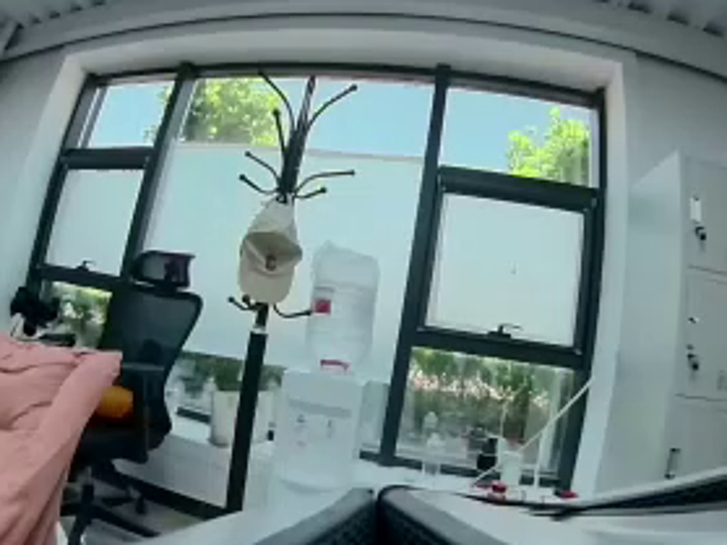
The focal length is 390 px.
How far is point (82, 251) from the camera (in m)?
2.226
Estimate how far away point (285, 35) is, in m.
1.940
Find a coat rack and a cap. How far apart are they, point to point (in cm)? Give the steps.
Coat rack: pixel (300, 118), depth ≈ 106.2 cm
Cap: pixel (272, 249), depth ≈ 99.2 cm
Gap in the image plane ≈ 39.5 cm
Depth gap = 106.2 − 99.2 = 7.0 cm
Distance = √(gap in the image plane² + depth gap²) = √(39.5² + 7.0²) = 40.1 cm
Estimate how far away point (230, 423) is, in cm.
169.6
